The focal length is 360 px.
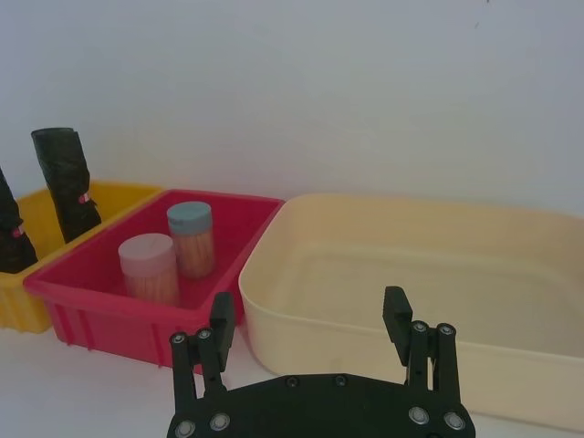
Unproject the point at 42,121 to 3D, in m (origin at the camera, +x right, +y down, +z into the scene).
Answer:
(-0.391, -0.155, 0.565)

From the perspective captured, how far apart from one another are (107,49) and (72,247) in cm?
29.1

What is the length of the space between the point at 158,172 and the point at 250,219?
188mm

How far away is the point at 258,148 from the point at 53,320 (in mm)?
295

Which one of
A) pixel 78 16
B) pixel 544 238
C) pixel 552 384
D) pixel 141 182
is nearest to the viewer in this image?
pixel 552 384

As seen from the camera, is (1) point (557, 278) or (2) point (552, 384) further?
(1) point (557, 278)

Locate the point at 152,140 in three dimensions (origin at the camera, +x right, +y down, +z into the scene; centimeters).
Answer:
(-19.7, -11.3, 51.8)

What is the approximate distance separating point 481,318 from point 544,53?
26.3 centimetres

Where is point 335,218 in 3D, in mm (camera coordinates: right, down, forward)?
(56, -1, 434)

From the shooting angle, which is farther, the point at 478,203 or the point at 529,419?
the point at 478,203

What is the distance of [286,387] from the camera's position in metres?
0.111

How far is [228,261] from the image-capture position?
0.430m

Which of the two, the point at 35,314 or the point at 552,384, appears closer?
the point at 552,384

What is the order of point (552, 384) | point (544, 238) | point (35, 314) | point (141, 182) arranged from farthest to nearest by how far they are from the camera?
point (141, 182) → point (544, 238) → point (35, 314) → point (552, 384)

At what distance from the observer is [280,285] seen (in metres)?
0.388

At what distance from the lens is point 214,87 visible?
0.452 metres

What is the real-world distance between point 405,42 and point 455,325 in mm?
289

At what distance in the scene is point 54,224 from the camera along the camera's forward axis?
47.1 centimetres

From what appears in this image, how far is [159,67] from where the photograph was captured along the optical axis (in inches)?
18.19

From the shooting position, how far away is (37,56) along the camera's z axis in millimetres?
511

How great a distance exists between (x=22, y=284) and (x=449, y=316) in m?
0.384

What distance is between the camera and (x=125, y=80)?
486mm

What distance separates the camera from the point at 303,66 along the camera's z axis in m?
0.410
